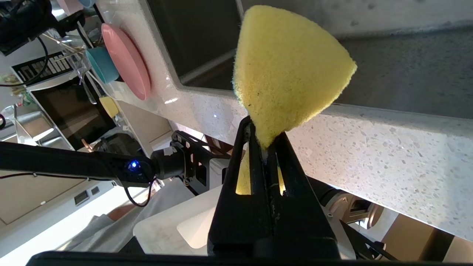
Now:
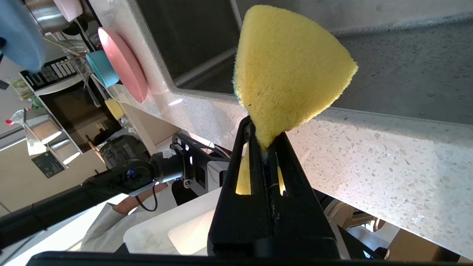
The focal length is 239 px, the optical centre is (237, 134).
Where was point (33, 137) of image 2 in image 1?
[24, 134]
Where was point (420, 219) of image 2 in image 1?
[428, 207]
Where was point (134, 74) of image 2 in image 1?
[138, 71]
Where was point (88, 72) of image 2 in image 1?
[83, 69]
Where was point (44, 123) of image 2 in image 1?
[36, 120]
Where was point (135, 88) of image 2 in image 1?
[137, 85]
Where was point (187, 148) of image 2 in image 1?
[187, 146]
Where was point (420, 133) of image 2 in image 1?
[434, 127]
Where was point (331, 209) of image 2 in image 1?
[331, 205]
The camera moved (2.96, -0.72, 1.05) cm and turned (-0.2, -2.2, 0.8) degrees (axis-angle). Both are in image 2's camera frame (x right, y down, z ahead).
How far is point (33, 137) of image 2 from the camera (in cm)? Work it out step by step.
Same point in image 1: (24, 134)
Lens distortion: small
With the camera's turn undone = (24, 134) rotated by (0.2, 2.2, -0.8) degrees = (40, 136)
Disparity in x = 40 − 33 = 7 px, too small to triangulate
Estimated depth ≈ 129.8 cm
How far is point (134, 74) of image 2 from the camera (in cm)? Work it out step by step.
Same point in image 1: (138, 71)
Lens distortion: small
With the camera's turn undone = (138, 71) rotated by (0.2, 2.2, -0.8) degrees = (148, 72)
Disparity in x = 148 − 134 = 14 px
Pixels from centre = 148 − 237 = -89 px
Depth = (focal length × move right − pixels from centre × move ahead) / disparity = (239 × 2.96 − (-89) × 1.05) / 14 = (707.44 − (-93.45)) / 14 = 800.89 / 14 = 57.2 cm
